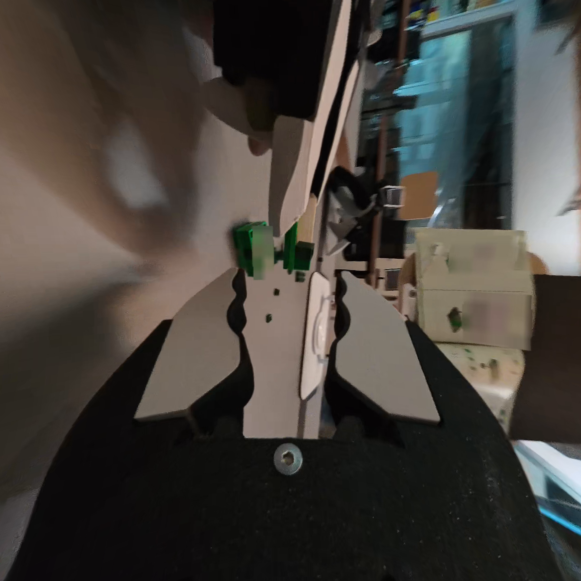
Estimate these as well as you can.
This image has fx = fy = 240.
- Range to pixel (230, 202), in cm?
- approx. 19.3 cm
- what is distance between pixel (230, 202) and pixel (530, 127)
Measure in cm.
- approx. 515.0 cm
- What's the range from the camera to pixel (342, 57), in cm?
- approx. 10.0 cm
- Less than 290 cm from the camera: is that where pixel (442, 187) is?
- no
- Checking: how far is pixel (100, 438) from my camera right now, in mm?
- approx. 56 mm
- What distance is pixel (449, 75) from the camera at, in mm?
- approx. 4003 mm
